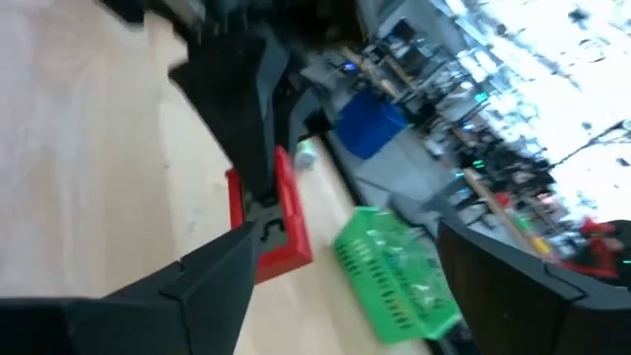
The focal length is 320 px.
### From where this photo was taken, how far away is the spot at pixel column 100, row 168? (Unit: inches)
9.2 inches.

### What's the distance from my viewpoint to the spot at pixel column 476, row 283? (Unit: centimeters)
8.4 centimeters.

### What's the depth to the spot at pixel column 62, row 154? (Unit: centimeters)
22.0 centimeters.

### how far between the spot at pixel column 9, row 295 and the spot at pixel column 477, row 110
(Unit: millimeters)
5134 millimeters.

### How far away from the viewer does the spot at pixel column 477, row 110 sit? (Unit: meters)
4.546 meters.

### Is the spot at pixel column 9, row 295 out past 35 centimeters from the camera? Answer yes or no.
No.

